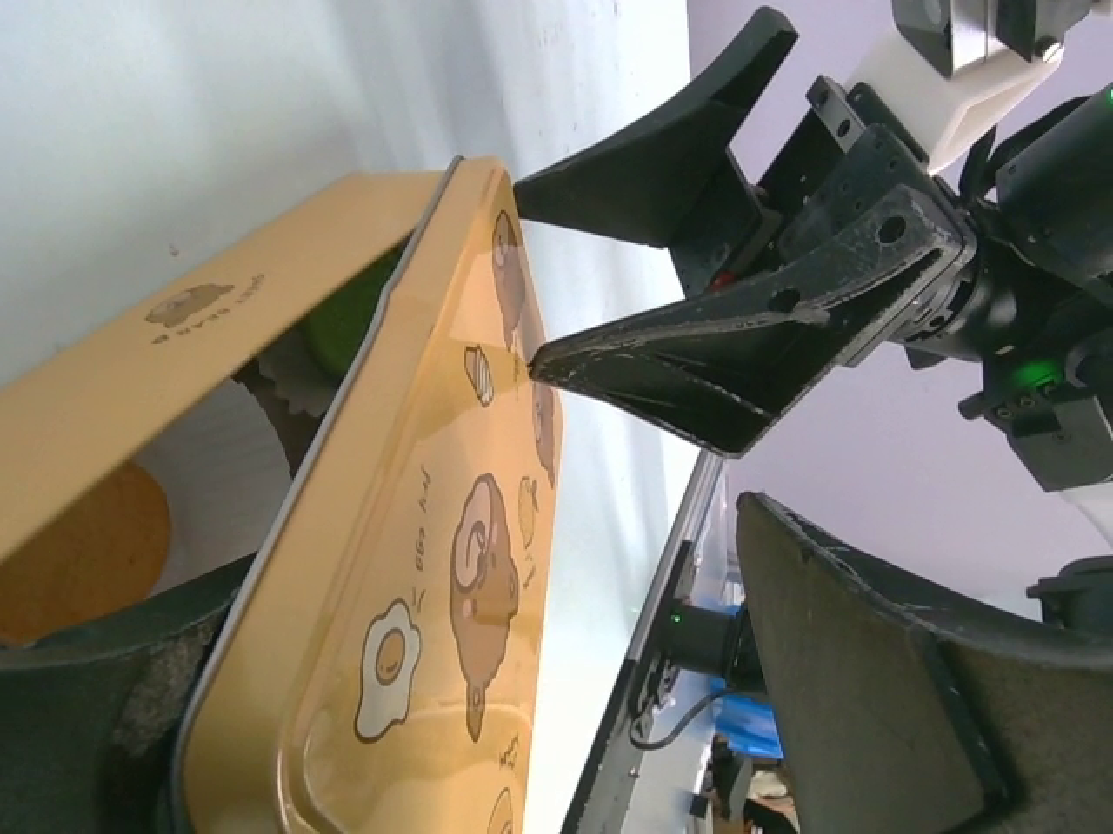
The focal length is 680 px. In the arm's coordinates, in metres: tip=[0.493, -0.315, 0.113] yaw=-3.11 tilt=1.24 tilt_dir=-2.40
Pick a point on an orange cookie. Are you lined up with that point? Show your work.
Orange cookie: pixel (94, 563)
Where the gripper would land if lowered straight down: (482, 487)
Gap right in the picture ≈ -0.050 m
Gap up in the picture ≈ -0.009 m
Picture right, in the arm's axes = (cos(yaw), sin(yaw)) = (cos(-3.11), sin(-3.11)) = (-1.000, -0.032)
Picture up, in the arm's axes = (-sin(yaw), cos(yaw)) = (0.032, -1.000)
Move = gap right × picture right + gap up × picture up = -0.050 × (-1.000, -0.032) + (-0.009) × (0.032, -1.000) = (0.050, 0.011) m
Goal = tip + move = (0.493, -0.315) + (0.050, 0.011) = (0.543, -0.304) m
Distance to move = √(0.050² + 0.011²) = 0.051 m
Lined up (within 0.02 m)? 0.051 ≥ 0.02, so no
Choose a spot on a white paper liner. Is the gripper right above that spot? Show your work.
White paper liner: pixel (303, 386)
Where the gripper would land if lowered straight down: (482, 487)
Gap right in the picture ≈ 0.014 m, ignoring height (the point only appears left of the landing spot because of the viewpoint)
Gap up in the picture ≈ 0.018 m
Picture right, in the arm's axes = (cos(yaw), sin(yaw)) = (cos(-3.11), sin(-3.11)) = (-1.000, -0.032)
Picture up, in the arm's axes = (-sin(yaw), cos(yaw)) = (0.032, -1.000)
Move = gap right × picture right + gap up × picture up = 0.014 × (-1.000, -0.032) + 0.018 × (0.032, -1.000) = (-0.013, -0.018) m
Goal = tip + move = (0.493, -0.315) + (-0.013, -0.018) = (0.480, -0.333) m
Distance to move = √((-0.013)² + (-0.018)²) = 0.022 m
Lined up (within 0.02 m)? 0.022 ≥ 0.02, so no
